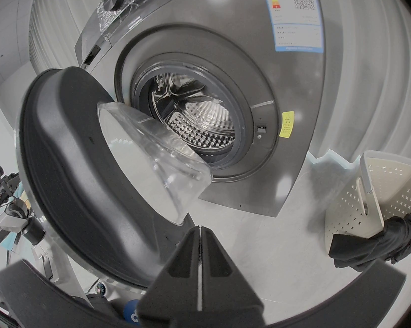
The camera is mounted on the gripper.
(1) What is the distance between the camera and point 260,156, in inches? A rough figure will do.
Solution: Close to 12 in.
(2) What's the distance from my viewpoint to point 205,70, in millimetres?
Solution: 193 mm or so.
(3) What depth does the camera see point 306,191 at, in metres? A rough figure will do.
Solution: Maybe 0.56 m.
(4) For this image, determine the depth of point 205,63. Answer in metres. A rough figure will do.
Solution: The depth is 0.18 m.
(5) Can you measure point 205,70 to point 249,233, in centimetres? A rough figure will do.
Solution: Just about 61 cm.
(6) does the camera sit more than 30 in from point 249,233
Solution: No.
